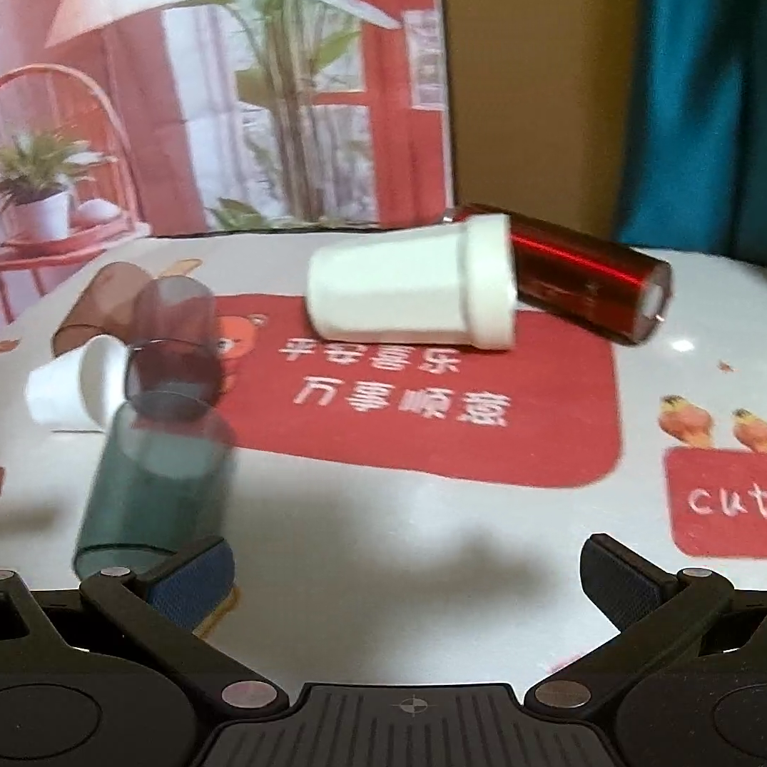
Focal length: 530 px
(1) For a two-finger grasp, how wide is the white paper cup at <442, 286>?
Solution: My estimate is 75 mm.
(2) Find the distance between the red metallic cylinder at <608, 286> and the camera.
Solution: About 336 mm from the camera.
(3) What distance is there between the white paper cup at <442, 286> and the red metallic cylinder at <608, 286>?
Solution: About 117 mm apart.
